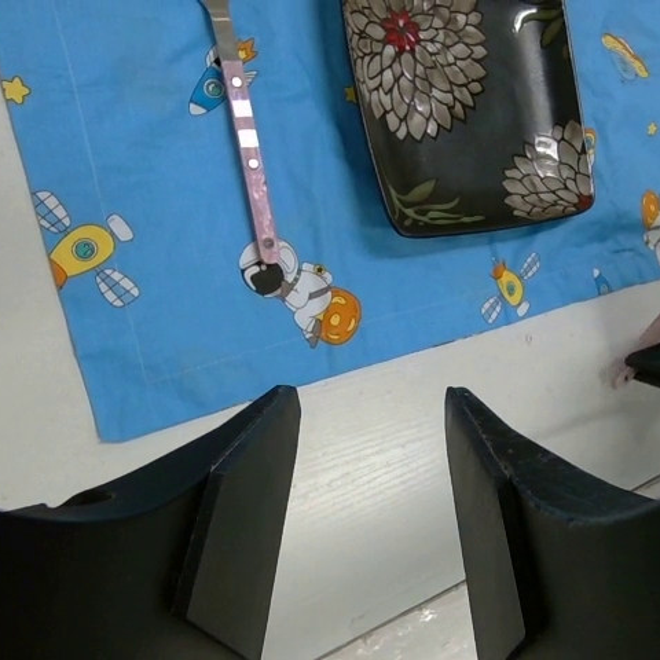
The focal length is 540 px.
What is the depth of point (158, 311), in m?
0.29
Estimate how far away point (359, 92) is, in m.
0.33
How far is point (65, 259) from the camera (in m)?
0.27
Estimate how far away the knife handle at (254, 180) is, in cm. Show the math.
True size ~ 11.8 cm
Opposite edges: (231, 60), (271, 263)
Apparent size = sqrt((271 - 231)**2 + (263 - 60)**2) = 207 px
Distance = focal length * true size / apparent size = 540 * 11.8 / 207 = 30.8 cm
